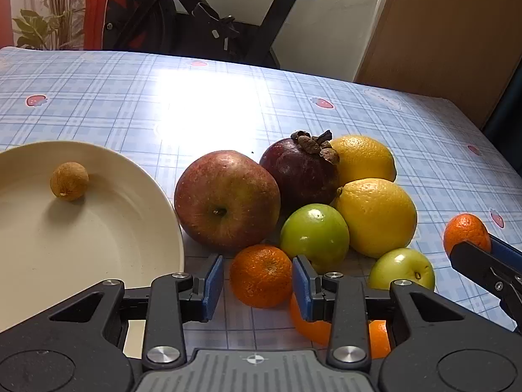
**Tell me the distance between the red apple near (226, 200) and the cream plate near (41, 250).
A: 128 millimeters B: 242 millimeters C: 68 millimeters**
A

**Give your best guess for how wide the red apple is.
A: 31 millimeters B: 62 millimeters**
B

